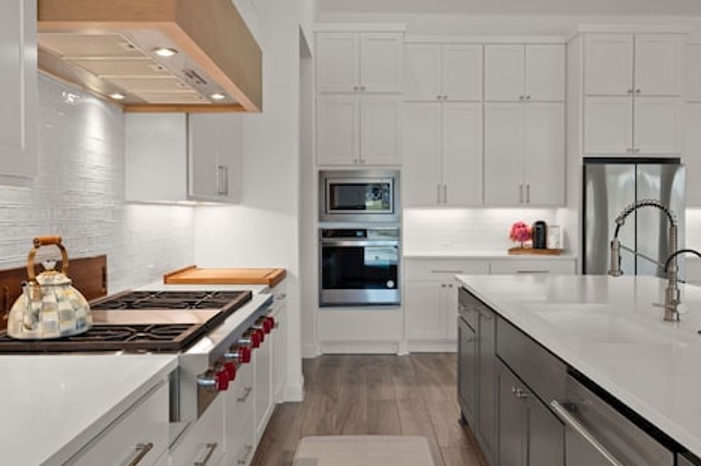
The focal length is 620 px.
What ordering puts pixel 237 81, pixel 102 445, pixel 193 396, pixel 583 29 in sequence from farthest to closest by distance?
pixel 583 29, pixel 237 81, pixel 193 396, pixel 102 445

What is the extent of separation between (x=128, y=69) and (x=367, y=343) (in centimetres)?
380

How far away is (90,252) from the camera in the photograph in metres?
2.63

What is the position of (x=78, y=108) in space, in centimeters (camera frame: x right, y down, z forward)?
(-109, -50, 253)

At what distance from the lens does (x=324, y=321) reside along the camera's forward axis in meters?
5.44

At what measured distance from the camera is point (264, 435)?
11.7ft

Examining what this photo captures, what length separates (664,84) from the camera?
5.36 meters

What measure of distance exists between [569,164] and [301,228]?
2.46m

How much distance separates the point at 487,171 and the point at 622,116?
1.24 meters

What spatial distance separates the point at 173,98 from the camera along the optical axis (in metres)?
2.70

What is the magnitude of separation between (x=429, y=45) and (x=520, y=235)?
75.9 inches

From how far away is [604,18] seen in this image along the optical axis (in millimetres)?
6041

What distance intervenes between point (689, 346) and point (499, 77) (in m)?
4.28

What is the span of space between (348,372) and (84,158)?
115 inches

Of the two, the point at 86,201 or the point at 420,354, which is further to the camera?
the point at 420,354

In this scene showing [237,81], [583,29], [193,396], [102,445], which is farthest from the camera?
[583,29]

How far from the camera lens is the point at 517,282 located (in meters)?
3.32

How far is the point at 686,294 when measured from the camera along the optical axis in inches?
110

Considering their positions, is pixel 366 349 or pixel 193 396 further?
pixel 366 349

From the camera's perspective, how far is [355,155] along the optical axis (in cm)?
547

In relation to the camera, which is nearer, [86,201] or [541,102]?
[86,201]

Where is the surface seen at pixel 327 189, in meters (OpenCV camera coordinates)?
(-0.20, -0.38, 5.39)

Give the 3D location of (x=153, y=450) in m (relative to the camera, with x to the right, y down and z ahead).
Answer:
(-0.49, 0.54, 1.56)
